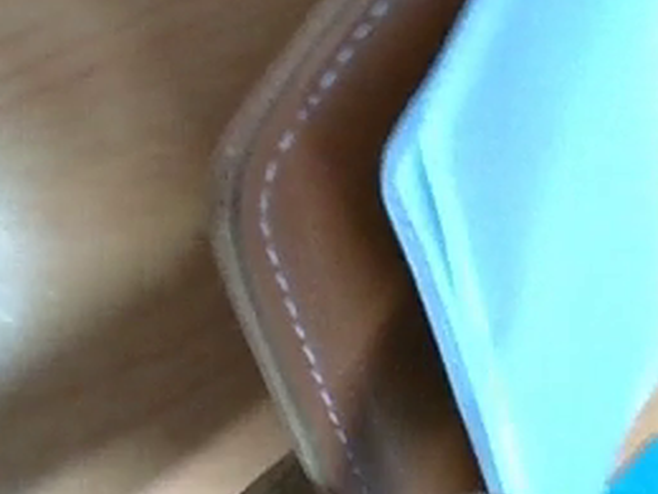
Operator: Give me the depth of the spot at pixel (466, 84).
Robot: About 3.4 inches from the camera.
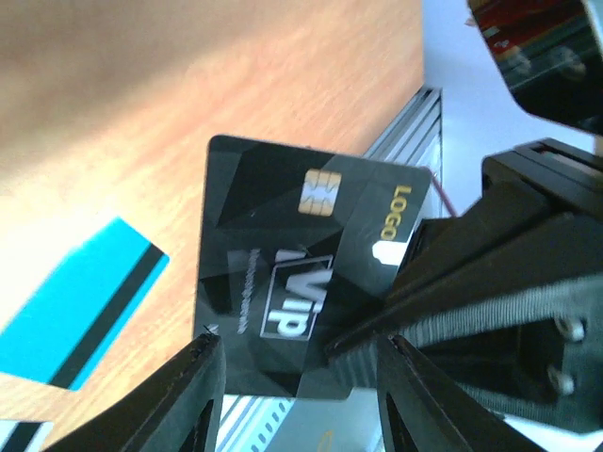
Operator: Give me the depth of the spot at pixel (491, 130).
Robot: About 22.4 inches from the camera.
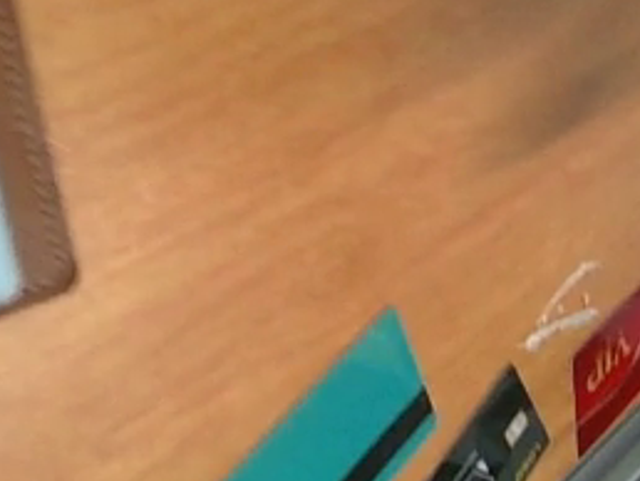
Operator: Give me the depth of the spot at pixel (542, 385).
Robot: About 13.2 inches from the camera.
